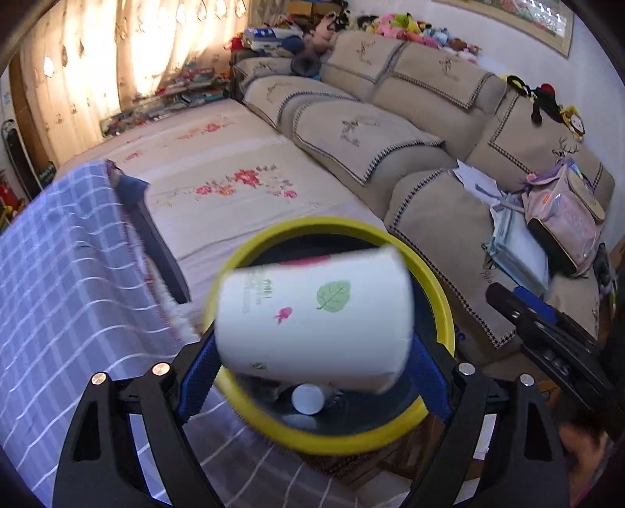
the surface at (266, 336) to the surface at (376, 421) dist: 16 cm
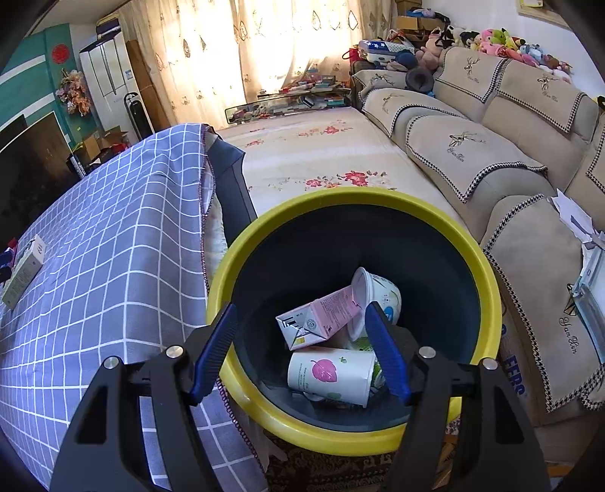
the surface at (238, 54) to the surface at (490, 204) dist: 261 cm
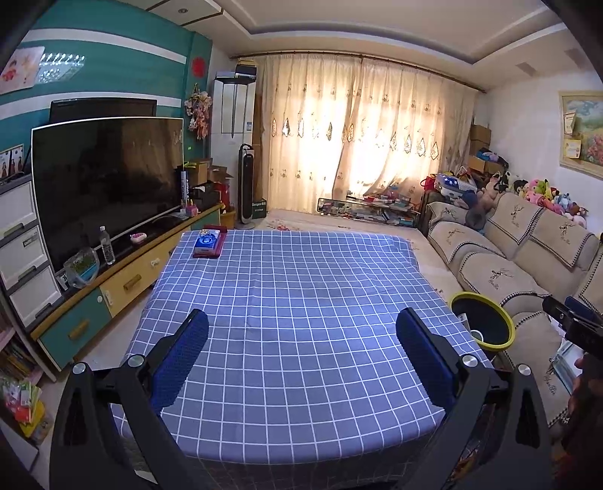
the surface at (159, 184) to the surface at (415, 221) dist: 277 cm
